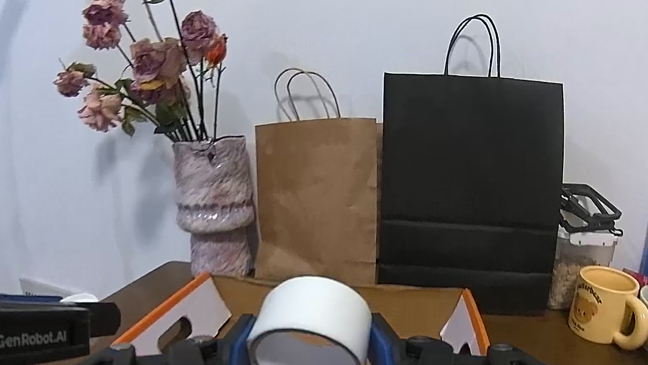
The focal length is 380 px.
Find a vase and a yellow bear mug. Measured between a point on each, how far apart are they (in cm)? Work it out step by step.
Vase: pixel (213, 172), depth ≈ 55.9 cm
Yellow bear mug: pixel (605, 303), depth ≈ 36.2 cm
Gap in the image plane ≈ 54.9 cm
Depth gap = 55.9 - 36.2 = 19.7 cm
Total distance = √(gap in the image plane² + depth gap²) = √(54.9² + 19.7²) = 58.3 cm
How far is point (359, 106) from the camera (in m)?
0.585
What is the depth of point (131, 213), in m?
0.783
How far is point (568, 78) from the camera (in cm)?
46.8
